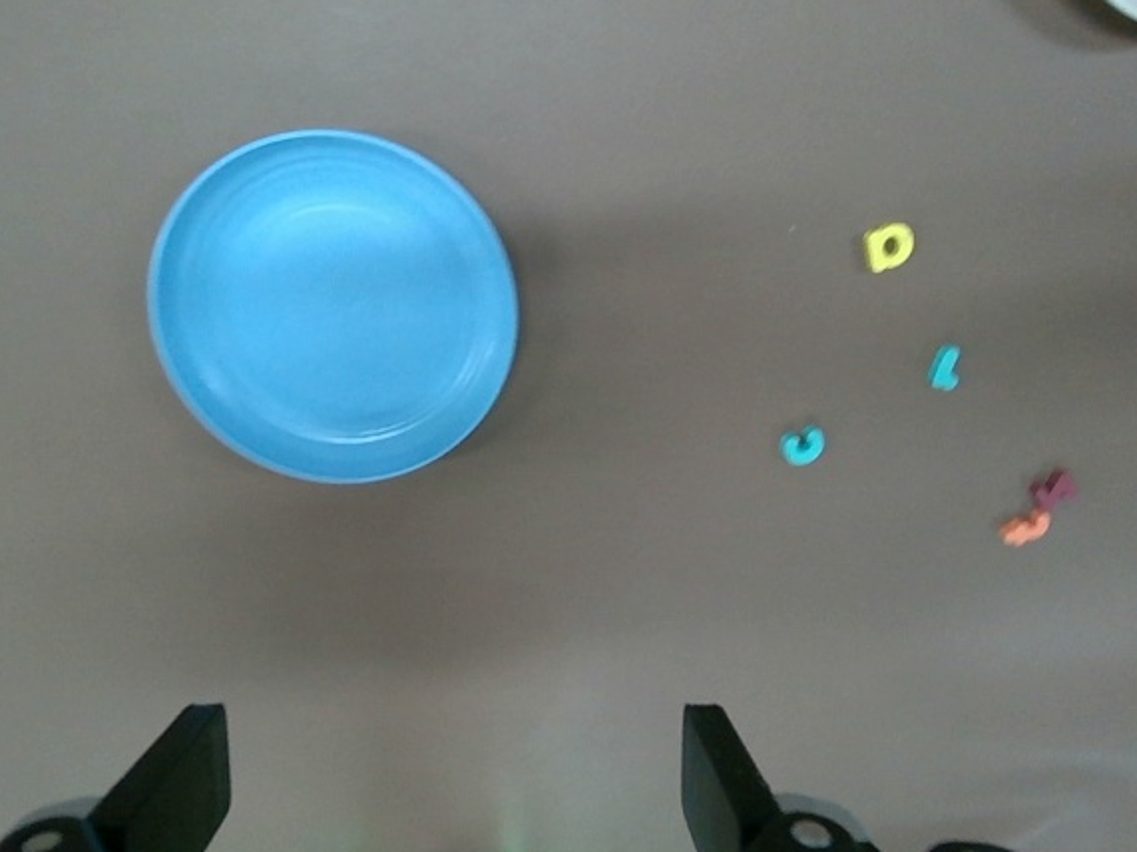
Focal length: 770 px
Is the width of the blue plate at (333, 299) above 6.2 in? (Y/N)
Y

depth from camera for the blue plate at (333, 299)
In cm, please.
Approximately 43.5 cm.

